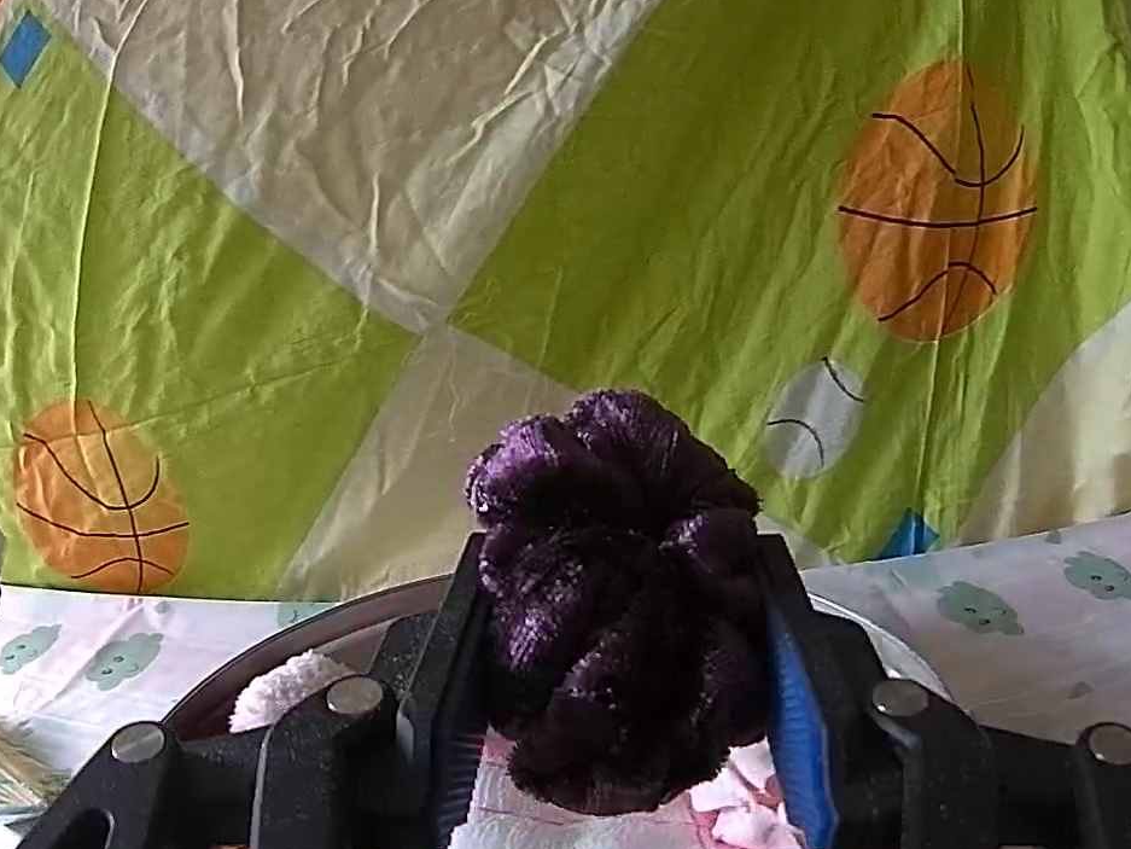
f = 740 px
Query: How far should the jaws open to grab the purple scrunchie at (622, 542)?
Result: ~1.5 inches
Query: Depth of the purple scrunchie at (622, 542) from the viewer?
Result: ~4.0 inches
